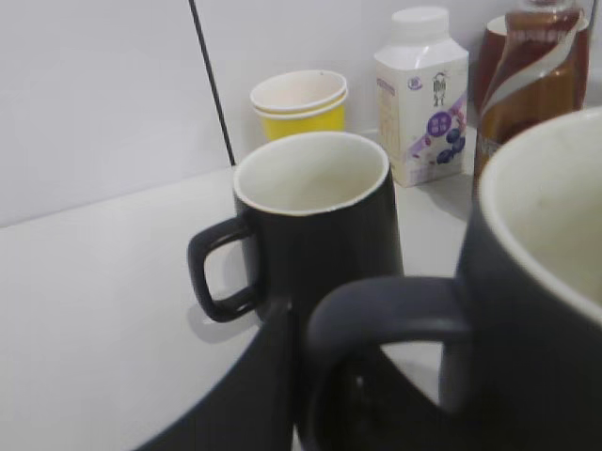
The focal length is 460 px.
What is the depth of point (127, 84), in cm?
37.0
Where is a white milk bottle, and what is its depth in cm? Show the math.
Location: (423, 95)
Edge pixels: (377, 96), (467, 96)
Span in the image = 467 - 377 = 90 px
Physical span ≈ 6.5 cm
Depth = focal length × physical span / span in the image = 460 × 6.5 / 90 = 33.2 cm
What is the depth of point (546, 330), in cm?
6.3
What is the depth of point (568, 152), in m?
0.105
